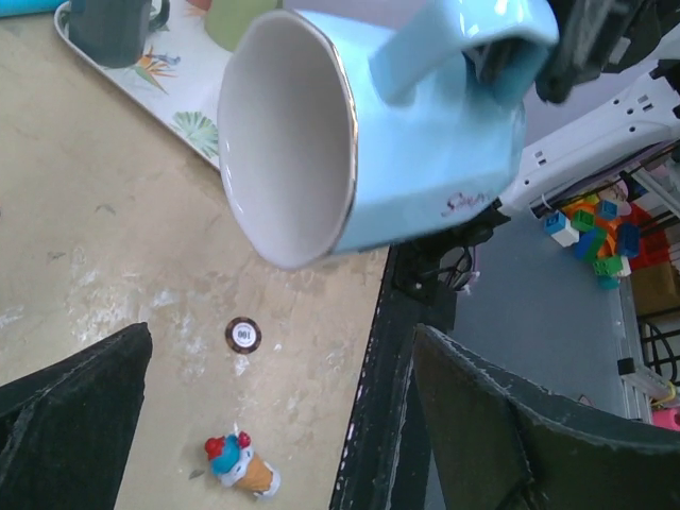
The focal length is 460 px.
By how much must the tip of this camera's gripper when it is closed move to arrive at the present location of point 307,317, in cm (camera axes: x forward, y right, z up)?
(38.2, -1.9, -4.7)

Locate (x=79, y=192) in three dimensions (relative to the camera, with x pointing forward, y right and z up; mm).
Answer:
(437, -261, 62)

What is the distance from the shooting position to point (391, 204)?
0.460 ft

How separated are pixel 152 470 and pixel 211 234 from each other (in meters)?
0.244

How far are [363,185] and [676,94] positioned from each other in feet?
1.572

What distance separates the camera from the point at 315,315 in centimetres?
53.6

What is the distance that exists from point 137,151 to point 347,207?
43.9cm

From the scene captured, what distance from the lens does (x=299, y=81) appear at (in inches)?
5.60

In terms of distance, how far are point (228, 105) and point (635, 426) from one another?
155 millimetres

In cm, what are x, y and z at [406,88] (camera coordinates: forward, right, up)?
(12.2, 1.7, 4.4)

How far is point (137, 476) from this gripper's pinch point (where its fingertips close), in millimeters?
311

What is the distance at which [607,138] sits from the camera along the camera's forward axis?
0.499m

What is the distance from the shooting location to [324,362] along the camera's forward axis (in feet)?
1.695

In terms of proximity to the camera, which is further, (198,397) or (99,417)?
(198,397)

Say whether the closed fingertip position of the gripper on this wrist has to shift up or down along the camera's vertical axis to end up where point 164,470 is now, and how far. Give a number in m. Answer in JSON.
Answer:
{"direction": "down", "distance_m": 0.160}

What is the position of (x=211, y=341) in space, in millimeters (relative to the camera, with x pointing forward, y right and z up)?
(452, -130, -87)

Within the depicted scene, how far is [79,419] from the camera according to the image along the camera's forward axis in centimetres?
9.3

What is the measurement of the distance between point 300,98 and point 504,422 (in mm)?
109

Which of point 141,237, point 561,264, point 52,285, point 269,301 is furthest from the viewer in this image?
point 561,264

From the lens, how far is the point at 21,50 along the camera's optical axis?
0.464 m

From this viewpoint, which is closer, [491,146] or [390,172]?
[390,172]

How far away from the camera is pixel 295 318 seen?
520mm

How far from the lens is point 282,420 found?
45.9cm

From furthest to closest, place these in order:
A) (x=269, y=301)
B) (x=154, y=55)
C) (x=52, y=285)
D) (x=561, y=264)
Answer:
(x=561, y=264)
(x=154, y=55)
(x=269, y=301)
(x=52, y=285)

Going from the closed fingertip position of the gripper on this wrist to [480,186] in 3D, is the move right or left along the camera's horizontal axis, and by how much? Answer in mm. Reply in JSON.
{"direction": "right", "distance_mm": 68}

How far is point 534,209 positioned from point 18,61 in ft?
2.835
